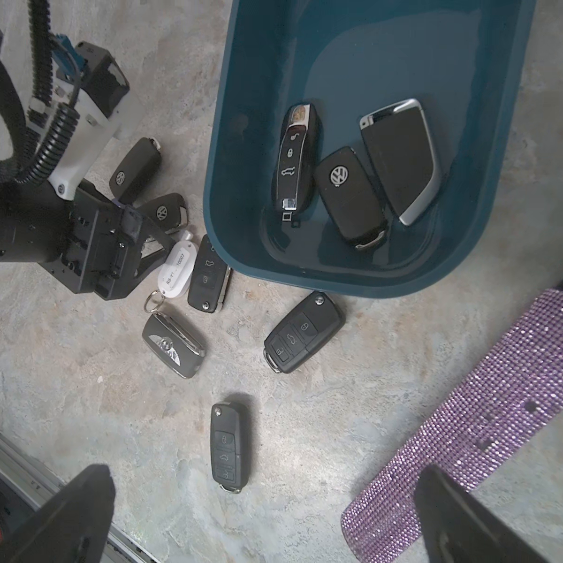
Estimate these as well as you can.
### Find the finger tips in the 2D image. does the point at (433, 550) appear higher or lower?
lower

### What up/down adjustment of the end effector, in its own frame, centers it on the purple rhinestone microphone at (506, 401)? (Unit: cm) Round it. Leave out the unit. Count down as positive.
+3

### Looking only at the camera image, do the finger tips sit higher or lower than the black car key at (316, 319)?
lower

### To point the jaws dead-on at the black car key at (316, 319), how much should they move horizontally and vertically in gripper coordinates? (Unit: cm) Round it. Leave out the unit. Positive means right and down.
+4, +3

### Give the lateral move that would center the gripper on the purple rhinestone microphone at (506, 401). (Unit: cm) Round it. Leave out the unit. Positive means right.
+13

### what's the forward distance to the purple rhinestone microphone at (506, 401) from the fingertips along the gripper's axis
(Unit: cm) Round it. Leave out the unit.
6

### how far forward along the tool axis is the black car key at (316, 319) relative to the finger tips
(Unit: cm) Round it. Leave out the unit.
14

